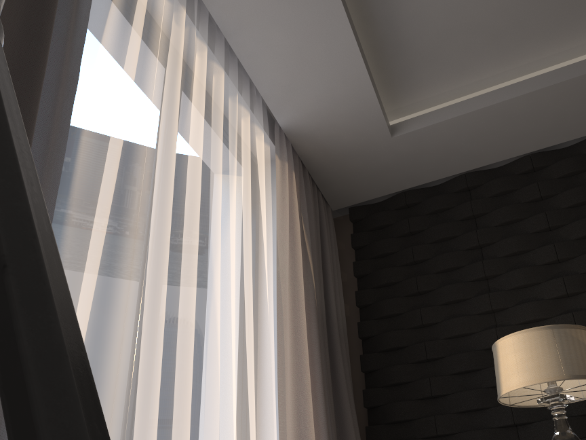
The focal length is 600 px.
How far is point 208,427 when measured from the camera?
1893 millimetres

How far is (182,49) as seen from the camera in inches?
86.9

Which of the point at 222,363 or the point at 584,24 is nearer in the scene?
the point at 222,363

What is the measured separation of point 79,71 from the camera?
1.57 meters

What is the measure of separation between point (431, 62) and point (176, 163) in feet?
5.26

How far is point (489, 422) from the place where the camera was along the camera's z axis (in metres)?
2.96

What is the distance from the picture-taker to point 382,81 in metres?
3.18

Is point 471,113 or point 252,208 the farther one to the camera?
point 471,113

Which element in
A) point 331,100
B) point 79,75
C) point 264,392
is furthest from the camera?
point 331,100

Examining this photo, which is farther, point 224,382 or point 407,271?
point 407,271

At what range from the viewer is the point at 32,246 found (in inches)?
10.0

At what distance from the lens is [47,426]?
0.68 feet

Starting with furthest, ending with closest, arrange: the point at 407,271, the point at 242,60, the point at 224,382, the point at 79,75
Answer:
1. the point at 407,271
2. the point at 242,60
3. the point at 224,382
4. the point at 79,75

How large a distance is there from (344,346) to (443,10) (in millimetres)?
1890

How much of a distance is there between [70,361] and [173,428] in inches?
62.7

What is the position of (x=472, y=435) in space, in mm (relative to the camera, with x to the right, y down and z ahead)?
(900, 1083, 2945)

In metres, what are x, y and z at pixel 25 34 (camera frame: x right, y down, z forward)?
(-0.57, -0.40, 1.33)

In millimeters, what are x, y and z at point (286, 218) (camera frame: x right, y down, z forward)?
(-30, -9, 2996)

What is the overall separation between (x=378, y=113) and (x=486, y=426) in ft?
5.57

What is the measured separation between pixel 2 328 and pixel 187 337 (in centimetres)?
166

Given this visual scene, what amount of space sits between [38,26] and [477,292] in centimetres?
263

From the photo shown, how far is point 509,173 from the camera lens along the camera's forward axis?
3.49 metres

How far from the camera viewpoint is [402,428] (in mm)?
3182
